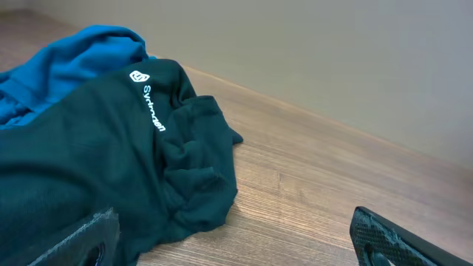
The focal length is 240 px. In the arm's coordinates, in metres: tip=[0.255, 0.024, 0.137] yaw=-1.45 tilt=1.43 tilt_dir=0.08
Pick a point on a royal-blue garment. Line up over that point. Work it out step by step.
Royal-blue garment: at (74, 63)
Where the gripper would land: below the picture
Offset right in the picture ~ -0.190 m
Offset up in the picture ~ 0.238 m
Picture right, in the arm's axes = (cos(yaw), sin(yaw)) = (cos(-1.45), sin(-1.45)) = (0.121, -0.993)
Picture up, in the arm's axes = (-sin(yaw), cos(yaw)) = (0.993, 0.121)
Move = offset right * picture right + offset up * picture up = -0.190 * (0.121, -0.993) + 0.238 * (0.993, 0.121) = (0.213, 0.217) m
New position = tip + move = (0.255, 0.024) + (0.213, 0.217) = (0.468, 0.241) m
Length of the move = sqrt(0.213**2 + 0.217**2) = 0.304 m
Lined up already (within 0.02 m)? 0.304 >= 0.02, so no
